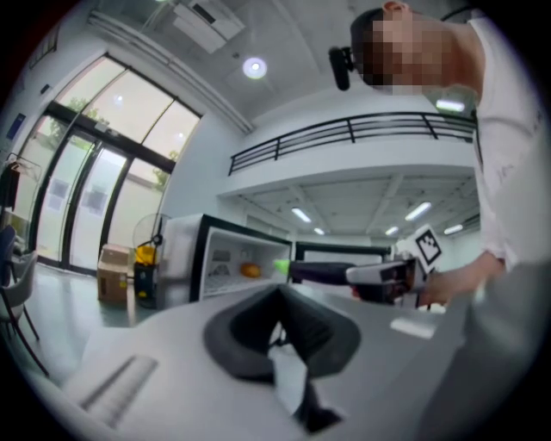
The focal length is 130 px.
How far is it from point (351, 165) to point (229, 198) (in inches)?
116.67

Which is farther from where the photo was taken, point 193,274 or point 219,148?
point 219,148

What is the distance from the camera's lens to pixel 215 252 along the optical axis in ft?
1.55

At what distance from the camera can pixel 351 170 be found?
1.62 meters

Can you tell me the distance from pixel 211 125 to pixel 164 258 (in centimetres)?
394.8

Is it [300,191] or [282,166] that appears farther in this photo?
[300,191]

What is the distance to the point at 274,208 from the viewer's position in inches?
164.31

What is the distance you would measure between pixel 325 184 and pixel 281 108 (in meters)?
2.54

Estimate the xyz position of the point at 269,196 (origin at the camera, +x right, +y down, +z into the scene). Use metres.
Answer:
(-0.211, -0.636, 3.472)

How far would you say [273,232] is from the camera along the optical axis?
5.37 m

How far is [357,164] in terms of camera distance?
155.3cm

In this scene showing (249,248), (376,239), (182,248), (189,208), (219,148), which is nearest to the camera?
(182,248)

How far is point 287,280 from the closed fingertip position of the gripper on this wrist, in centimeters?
44.0

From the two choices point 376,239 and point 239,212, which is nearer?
point 239,212

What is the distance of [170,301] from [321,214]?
431.0 centimetres

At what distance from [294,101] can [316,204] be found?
113.98 inches

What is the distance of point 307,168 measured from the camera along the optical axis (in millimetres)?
1939

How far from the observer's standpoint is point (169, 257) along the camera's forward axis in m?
0.32

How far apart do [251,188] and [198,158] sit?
1.59 meters

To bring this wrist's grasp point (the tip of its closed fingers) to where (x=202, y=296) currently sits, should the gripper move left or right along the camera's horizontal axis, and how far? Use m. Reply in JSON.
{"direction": "left", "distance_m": 0.161}

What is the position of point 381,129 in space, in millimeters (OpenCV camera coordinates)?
(1899, -1644, 1673)

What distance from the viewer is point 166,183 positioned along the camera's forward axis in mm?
2271

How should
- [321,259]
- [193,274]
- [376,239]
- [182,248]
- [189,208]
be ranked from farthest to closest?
[376,239]
[189,208]
[321,259]
[182,248]
[193,274]

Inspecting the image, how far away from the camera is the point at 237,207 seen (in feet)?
11.88

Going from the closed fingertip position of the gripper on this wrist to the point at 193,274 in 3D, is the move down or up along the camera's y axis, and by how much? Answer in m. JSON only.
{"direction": "down", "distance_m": 0.052}

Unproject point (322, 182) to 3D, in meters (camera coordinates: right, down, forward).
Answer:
(0.939, -0.786, 2.535)

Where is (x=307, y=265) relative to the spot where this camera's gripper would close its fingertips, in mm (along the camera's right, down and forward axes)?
(42, 21, 91)
